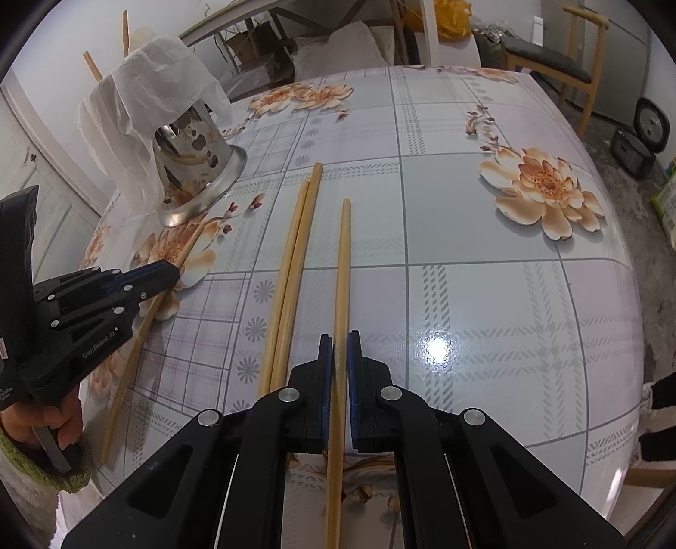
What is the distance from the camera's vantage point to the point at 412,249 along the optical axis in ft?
0.48

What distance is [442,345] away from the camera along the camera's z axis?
117 mm

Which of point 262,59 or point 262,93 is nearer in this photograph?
point 262,93

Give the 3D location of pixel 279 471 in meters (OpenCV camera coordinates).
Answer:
(-0.015, 0.048, 0.050)

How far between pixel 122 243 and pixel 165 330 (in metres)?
0.20

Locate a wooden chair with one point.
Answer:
[570,64]

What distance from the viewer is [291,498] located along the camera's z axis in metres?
0.09

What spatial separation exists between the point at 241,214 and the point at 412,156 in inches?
5.66

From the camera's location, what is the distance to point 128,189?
175 mm

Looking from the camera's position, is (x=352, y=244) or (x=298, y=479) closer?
(x=298, y=479)

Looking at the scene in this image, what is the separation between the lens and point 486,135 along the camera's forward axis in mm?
182

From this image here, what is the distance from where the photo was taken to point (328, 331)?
0.14 m

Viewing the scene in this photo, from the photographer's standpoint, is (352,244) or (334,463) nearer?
(334,463)

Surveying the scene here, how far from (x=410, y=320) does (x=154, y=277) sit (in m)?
0.18

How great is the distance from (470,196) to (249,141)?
0.25 metres

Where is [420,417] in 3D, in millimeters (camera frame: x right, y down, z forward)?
(24, 41, 66)

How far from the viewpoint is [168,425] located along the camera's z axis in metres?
0.13

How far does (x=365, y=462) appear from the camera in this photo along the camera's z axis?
98 mm
